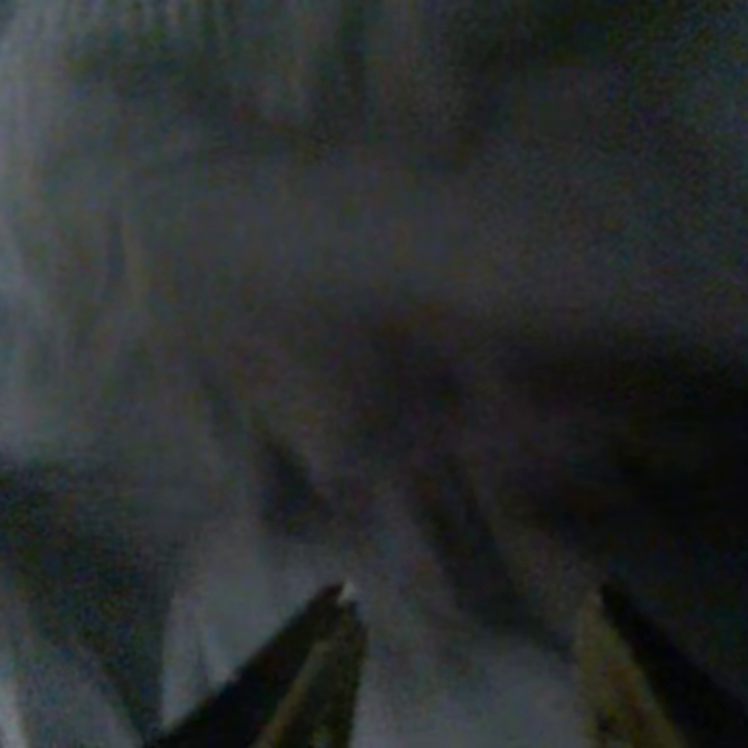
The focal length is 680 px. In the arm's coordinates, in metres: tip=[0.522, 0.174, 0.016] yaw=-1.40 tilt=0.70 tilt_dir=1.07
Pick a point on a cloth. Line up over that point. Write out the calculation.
Cloth: at (431, 312)
Where the gripper would land: (541, 576)
Error right in the picture ≈ -0.022 m
Error up in the picture ≈ 0.045 m
Picture right, in the arm's axes = (cos(yaw), sin(yaw)) = (cos(-1.40), sin(-1.40)) = (0.170, -0.985)
Picture up, in the arm's axes = (-sin(yaw), cos(yaw)) = (0.985, 0.170)
Move = error right × picture right + error up × picture up = -0.022 × (0.170, -0.985) + 0.045 × (0.985, 0.170) = (0.041, 0.029) m
New position = tip + move = (0.522, 0.174) + (0.041, 0.029) = (0.563, 0.203) m
Length of the move = √(0.041² + 0.029²) = 0.050 m
Lined up before moving (within 0.02 m)? 0.050 ≥ 0.02, so no
